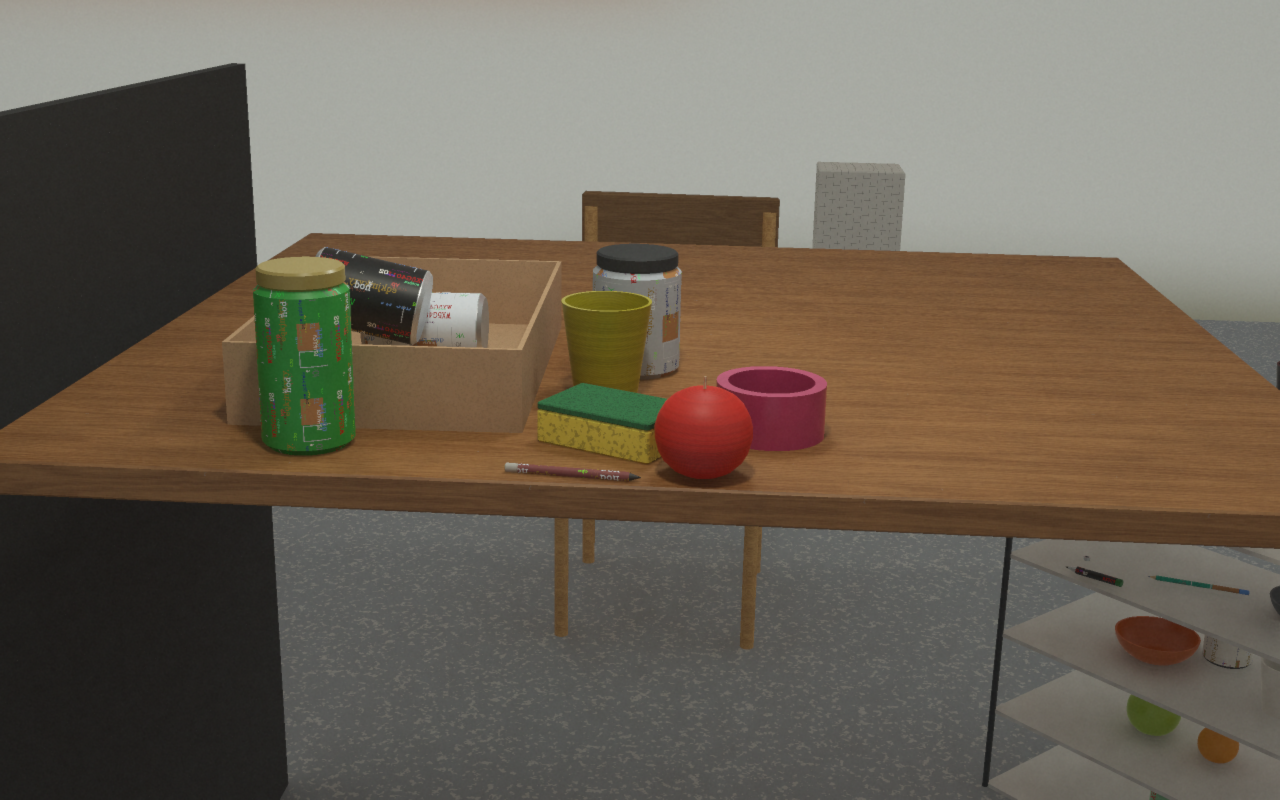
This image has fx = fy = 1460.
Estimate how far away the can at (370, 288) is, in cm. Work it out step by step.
Real span: about 7.2 cm
Edge pixels: (360, 332), (377, 259)
Span in pixels = sqrt((377 - 360)^2 + (332 - 259)^2) = 75 px
Depth = focal length * real span / span in pixels = 1460 * 7.2 / 75 = 140.2 cm
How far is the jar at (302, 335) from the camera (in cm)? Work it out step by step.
Real span: about 16.2 cm
Edge pixels: (299, 257), (308, 454)
Span in pixels = sqrt((308 - 299)^2 + (454 - 257)^2) = 197 px
Depth = focal length * real span / span in pixels = 1460 * 16.2 / 197 = 120.1 cm
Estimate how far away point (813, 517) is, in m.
1.15
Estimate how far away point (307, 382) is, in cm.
118.8
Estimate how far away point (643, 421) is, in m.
1.20
